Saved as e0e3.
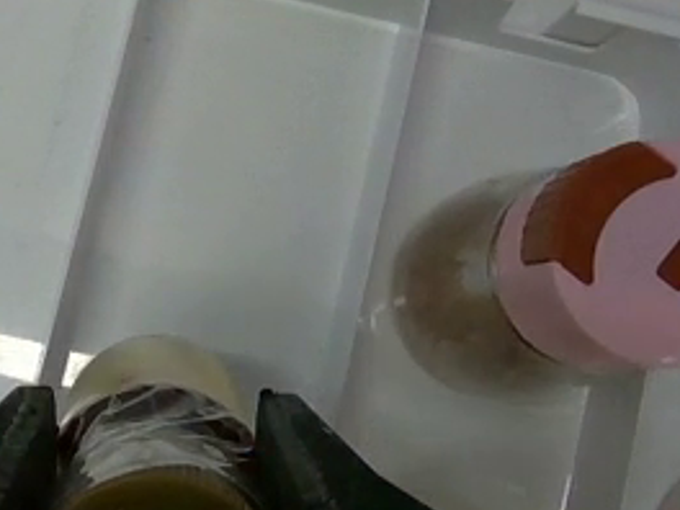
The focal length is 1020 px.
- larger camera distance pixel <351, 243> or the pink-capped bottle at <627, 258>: pixel <351, 243>
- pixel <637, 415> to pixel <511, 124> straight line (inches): 3.8
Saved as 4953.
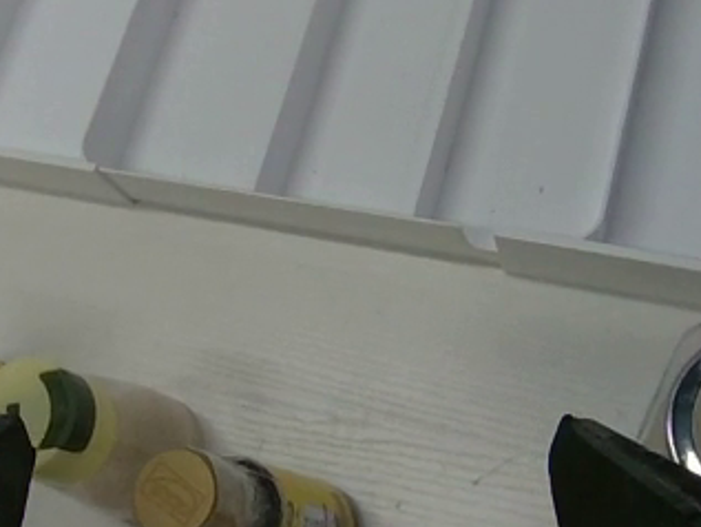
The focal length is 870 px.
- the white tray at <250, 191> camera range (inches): 16.4
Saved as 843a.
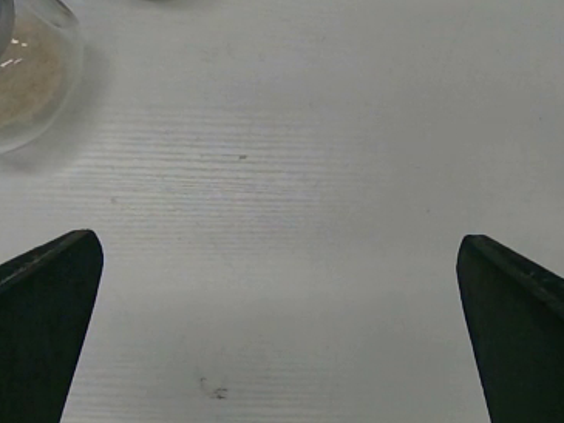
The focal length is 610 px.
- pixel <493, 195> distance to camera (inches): 14.1
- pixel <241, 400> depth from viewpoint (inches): 13.1
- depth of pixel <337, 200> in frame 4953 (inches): 17.3
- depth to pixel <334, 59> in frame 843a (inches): 13.9
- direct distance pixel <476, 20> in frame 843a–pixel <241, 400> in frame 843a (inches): 10.4
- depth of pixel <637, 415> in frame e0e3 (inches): 12.7
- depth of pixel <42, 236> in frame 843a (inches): 12.8
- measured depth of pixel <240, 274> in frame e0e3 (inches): 12.1
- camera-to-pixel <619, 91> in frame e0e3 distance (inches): 13.2
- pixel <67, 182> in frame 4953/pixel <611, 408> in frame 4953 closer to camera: pixel <611, 408> in frame 4953
